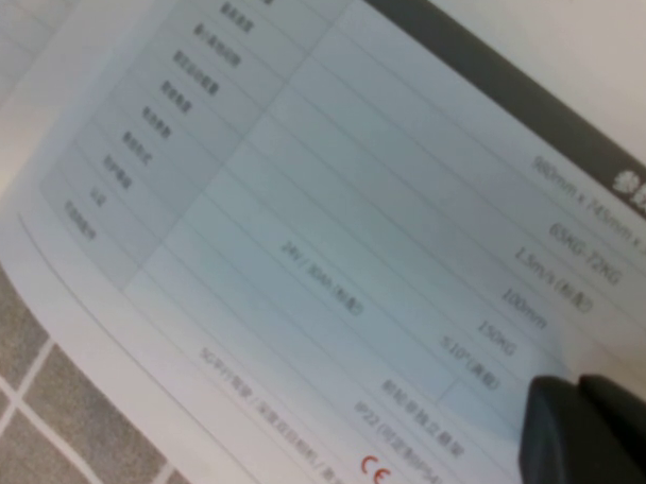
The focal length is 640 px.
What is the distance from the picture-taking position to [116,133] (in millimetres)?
152

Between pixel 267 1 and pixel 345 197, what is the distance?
0.047 meters

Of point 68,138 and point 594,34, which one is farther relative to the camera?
point 68,138

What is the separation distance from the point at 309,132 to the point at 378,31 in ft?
0.081

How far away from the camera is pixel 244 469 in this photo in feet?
0.444

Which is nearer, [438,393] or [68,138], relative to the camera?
[438,393]

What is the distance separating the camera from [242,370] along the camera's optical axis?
13.6 centimetres

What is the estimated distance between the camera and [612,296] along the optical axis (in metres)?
0.118

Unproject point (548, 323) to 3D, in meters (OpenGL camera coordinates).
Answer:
(0.042, -0.015, -0.120)

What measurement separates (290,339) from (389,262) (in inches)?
1.03

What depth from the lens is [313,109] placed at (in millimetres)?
136

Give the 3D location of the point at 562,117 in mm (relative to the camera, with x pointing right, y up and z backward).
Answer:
(45, 23, -122)

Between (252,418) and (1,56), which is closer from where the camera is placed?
(252,418)

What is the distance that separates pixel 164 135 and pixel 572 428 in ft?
0.338

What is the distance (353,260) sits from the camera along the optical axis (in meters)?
0.131

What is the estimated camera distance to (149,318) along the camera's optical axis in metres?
0.144

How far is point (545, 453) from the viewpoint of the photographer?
10.4 centimetres

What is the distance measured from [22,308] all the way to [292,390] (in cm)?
7.6

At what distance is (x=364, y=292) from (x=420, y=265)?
1.2cm

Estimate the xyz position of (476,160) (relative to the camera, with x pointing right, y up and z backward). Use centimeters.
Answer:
(3.0, 1.6, -12.6)

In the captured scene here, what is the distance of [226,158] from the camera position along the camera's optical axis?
141 mm
